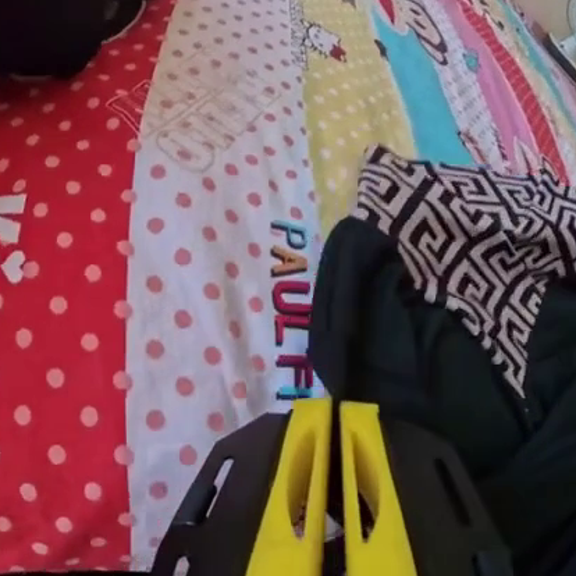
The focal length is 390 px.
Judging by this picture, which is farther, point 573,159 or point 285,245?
point 573,159

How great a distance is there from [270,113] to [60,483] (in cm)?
28.3

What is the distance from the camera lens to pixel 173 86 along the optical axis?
0.27 meters

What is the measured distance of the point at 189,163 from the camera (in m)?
0.25

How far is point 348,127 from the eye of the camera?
13.49 inches

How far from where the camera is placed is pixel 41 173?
0.20 m

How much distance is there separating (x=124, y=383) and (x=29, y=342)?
1.99 inches

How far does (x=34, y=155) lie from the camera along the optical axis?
0.679 feet

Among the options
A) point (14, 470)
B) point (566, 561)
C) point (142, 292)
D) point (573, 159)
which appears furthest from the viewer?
point (573, 159)

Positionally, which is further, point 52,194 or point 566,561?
point 566,561

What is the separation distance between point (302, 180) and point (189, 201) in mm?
88

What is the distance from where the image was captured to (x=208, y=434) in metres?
0.19

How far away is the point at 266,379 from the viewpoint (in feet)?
0.70

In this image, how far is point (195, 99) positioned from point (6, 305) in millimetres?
189

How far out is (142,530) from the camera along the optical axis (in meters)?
0.17

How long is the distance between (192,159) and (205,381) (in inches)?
5.54

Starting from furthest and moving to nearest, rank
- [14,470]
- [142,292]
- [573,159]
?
[573,159]
[142,292]
[14,470]

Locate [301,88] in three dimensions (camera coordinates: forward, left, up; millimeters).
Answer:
(337, -7, 178)

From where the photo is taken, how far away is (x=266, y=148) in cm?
28.5

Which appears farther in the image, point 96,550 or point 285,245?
point 285,245

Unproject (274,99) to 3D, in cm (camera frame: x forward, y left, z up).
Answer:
(31.4, 1.4, 15.5)

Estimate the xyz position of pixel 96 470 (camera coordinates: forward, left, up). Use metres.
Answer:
(0.160, 0.093, -0.079)

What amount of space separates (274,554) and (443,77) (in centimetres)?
61.6
